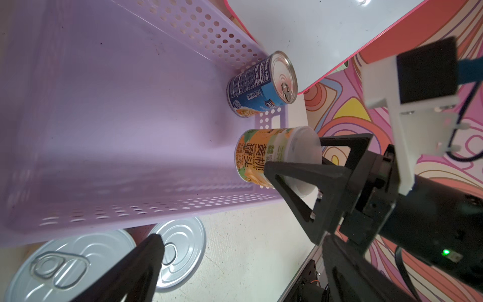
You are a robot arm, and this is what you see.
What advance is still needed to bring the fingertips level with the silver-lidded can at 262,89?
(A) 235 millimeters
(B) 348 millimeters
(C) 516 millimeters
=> (A) 235 millimeters
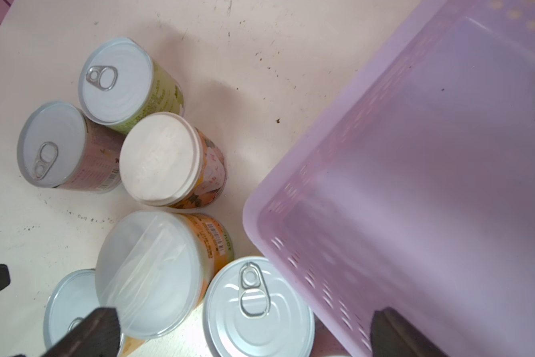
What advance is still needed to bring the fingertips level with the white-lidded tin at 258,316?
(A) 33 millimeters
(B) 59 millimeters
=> (B) 59 millimeters
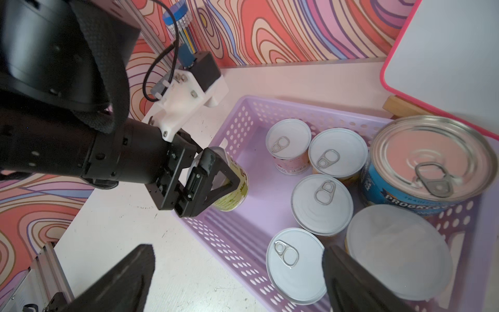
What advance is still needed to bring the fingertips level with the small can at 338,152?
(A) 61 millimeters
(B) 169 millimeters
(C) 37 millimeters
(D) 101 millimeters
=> (B) 169 millimeters
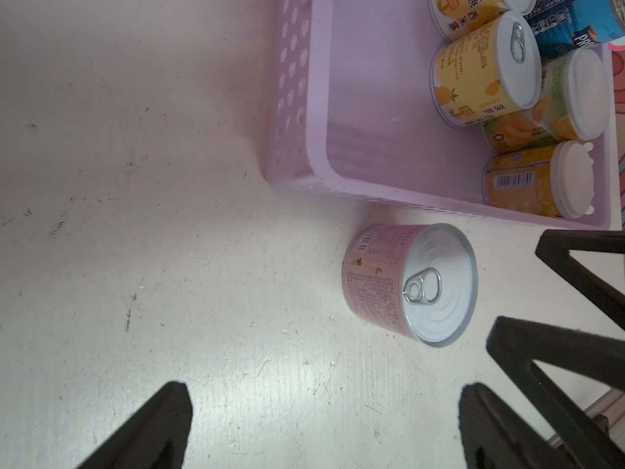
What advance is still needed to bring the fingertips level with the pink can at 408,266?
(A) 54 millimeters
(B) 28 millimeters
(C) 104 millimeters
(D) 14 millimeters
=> (C) 104 millimeters
